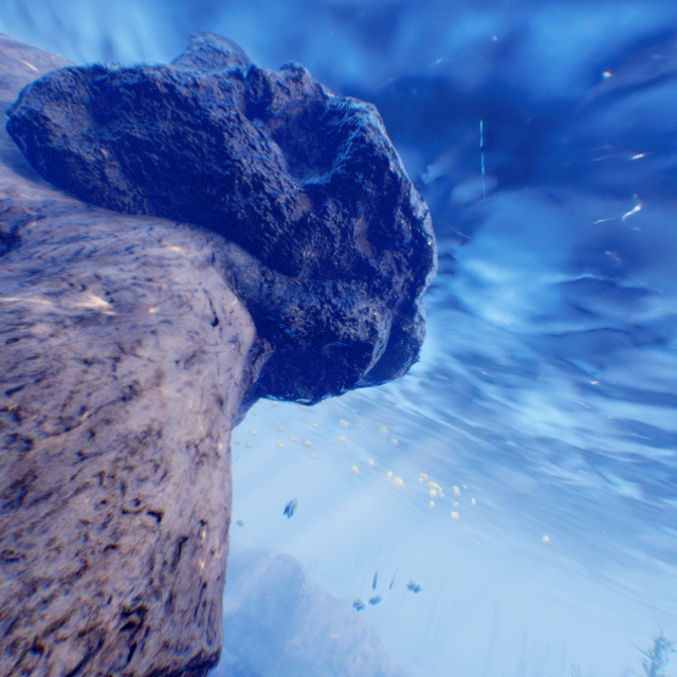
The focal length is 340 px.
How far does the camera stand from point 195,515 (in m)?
2.94

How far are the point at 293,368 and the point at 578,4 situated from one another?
6.18 m

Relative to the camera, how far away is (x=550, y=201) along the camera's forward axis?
6152 mm

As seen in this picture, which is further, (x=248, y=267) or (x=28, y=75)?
(x=28, y=75)

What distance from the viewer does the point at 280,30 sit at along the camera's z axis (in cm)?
607

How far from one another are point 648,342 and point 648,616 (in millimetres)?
35605

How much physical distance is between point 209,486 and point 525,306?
8.07 metres

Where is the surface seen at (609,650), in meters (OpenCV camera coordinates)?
(51.80, 59.48, 64.62)

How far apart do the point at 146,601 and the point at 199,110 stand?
5.33 metres

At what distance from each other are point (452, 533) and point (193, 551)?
50.4m

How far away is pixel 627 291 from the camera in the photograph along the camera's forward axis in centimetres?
679

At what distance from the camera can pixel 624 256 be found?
6.29 metres

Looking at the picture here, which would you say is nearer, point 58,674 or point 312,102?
point 58,674

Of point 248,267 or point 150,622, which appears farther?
point 248,267

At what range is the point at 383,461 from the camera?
30.1m

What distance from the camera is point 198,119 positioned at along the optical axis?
4.49 meters

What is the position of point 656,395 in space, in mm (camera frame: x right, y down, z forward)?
(8055, 1434, 8578)

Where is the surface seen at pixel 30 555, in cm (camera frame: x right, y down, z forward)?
(-182, 128, 200)

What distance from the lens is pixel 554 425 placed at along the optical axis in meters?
12.0

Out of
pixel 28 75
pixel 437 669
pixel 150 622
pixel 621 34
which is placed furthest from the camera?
pixel 437 669

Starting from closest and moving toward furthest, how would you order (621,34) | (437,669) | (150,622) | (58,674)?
(58,674) → (150,622) → (621,34) → (437,669)

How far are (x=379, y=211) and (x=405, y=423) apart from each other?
16.0 metres

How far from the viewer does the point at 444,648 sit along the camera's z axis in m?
49.2
